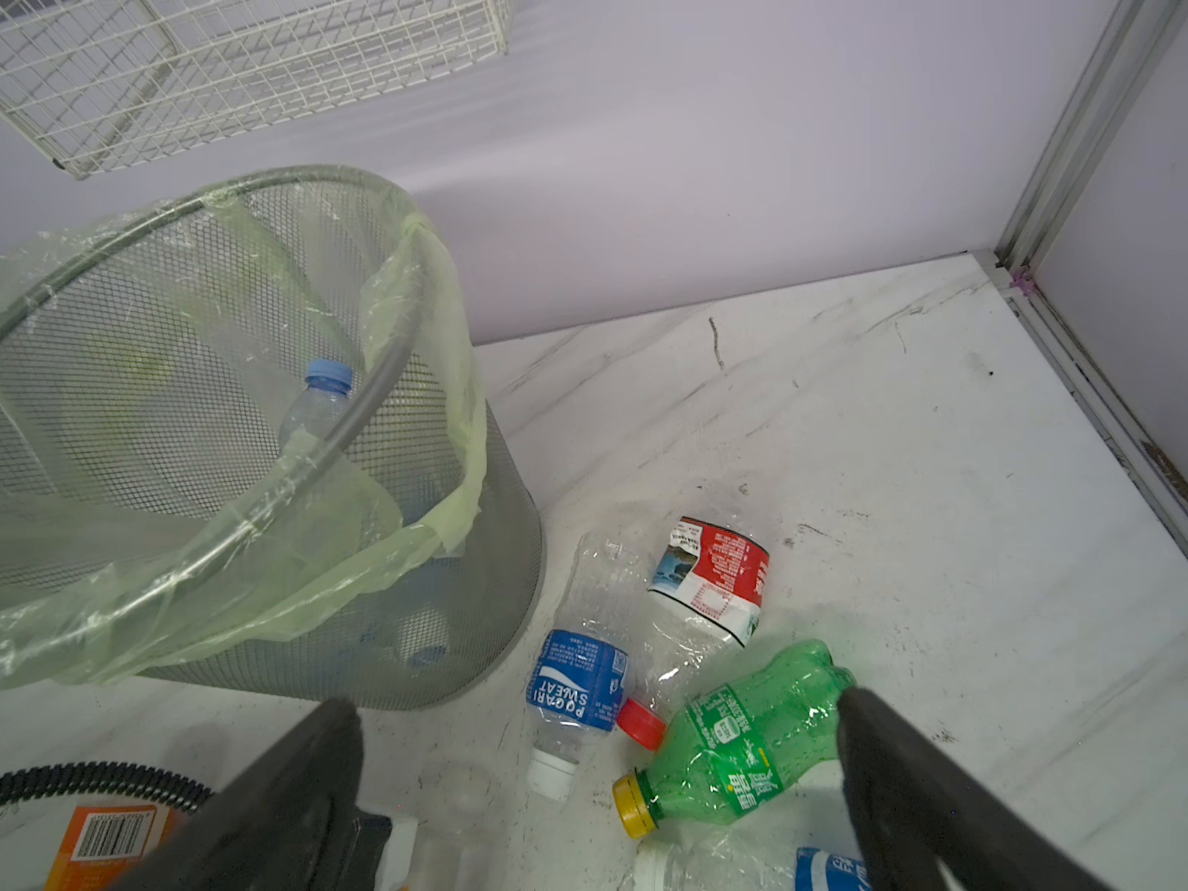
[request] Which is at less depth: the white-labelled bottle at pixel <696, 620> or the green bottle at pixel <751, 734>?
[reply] green bottle
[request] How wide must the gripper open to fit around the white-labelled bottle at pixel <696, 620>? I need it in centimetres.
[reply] 8.0
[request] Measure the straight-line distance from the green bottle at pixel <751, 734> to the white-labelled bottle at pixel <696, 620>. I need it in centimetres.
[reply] 7.6
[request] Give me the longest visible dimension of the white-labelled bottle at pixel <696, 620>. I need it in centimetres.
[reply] 21.2
